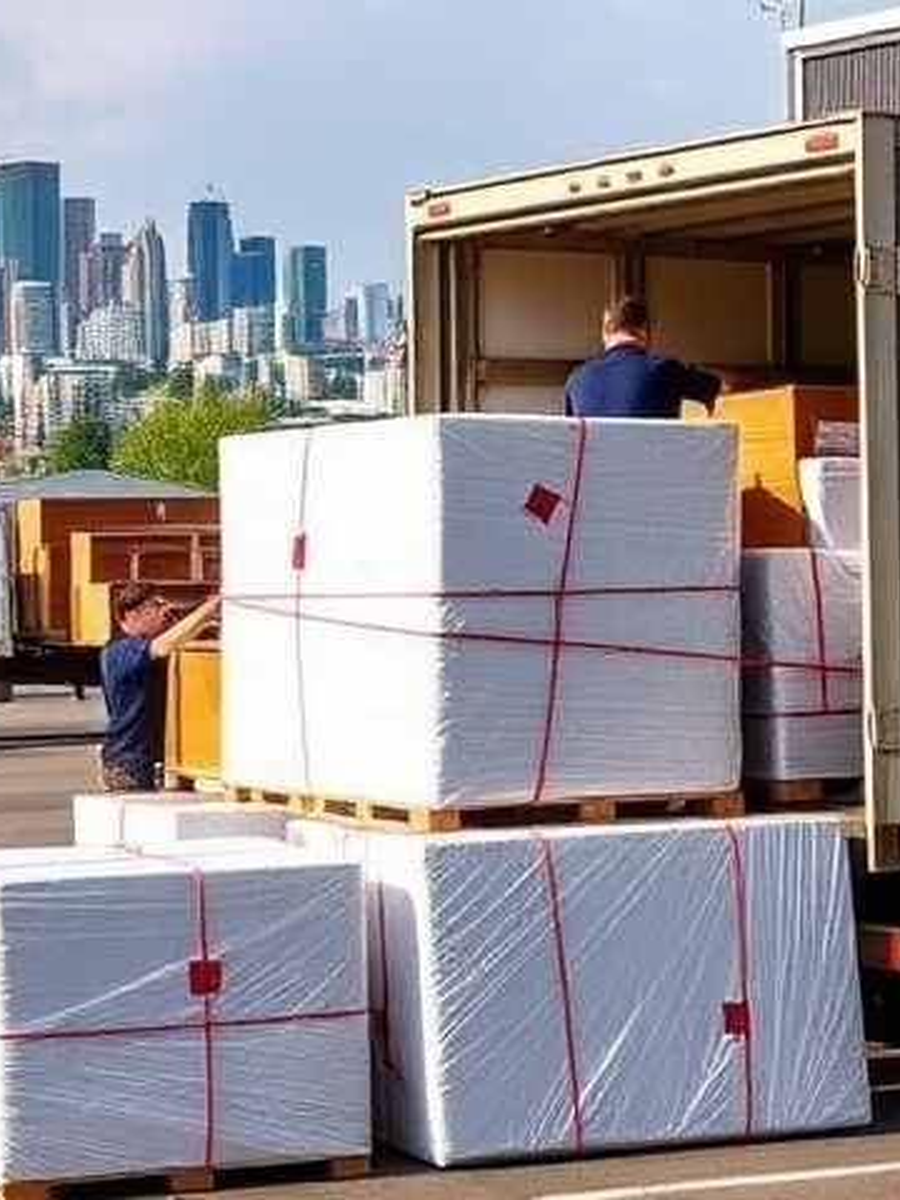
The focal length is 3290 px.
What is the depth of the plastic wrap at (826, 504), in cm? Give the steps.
Edges: (829, 456), (833, 551)
Real size ≈ 33.8 cm
Size in the image = √((833 − 829)² + (551 − 456)²) = 95 px
Depth = focal length × real size ÷ size in the image = 3290 × 33.8 ÷ 95 = 1170.5 cm
